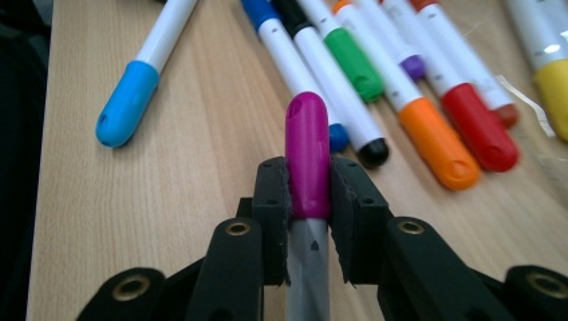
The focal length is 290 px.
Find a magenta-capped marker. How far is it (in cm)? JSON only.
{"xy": [307, 155], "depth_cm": 10.0}
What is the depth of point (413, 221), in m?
0.070
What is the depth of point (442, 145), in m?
0.133
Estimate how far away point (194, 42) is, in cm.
18.3
